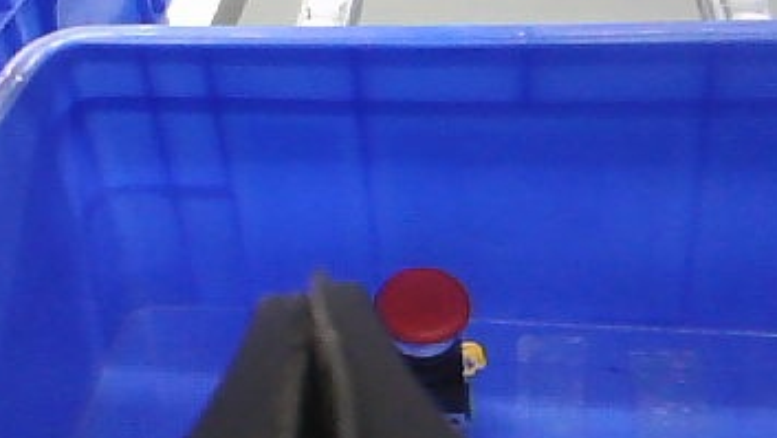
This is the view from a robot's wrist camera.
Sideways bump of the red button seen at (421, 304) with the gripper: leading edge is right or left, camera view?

right

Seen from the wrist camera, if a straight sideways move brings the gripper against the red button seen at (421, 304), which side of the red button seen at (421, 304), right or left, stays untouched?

right

